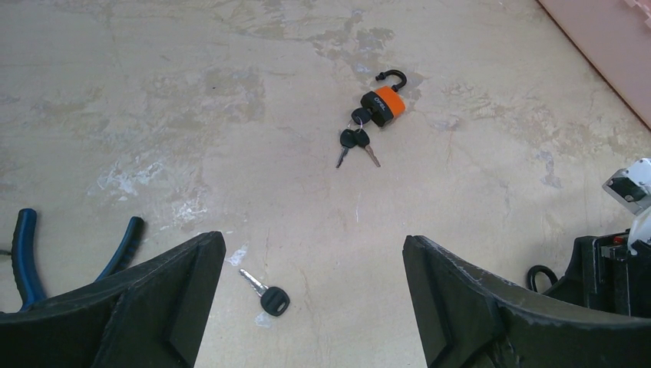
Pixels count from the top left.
- In a horizontally flipped copy of this image, which side of the padlock seen at [383, 105] would the small key seen at [274, 298] be on, right or left?
= right
- A box must be placed so both the padlock seen at [383, 105] and the small key seen at [274, 298] are to its right in the image. Which one should it sit just beside, the padlock seen at [383, 105] or the small key seen at [274, 298]?
= the small key
